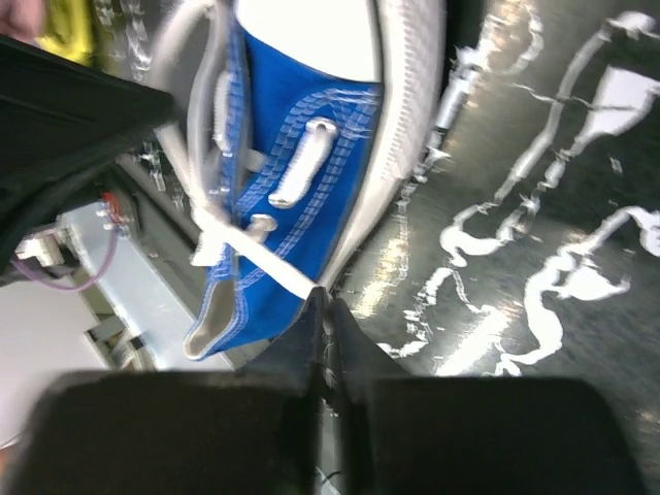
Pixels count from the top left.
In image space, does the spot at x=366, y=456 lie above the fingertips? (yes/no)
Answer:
no
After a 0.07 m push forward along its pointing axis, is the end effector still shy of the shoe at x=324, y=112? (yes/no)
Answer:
no
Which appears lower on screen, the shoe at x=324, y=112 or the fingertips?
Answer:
the fingertips
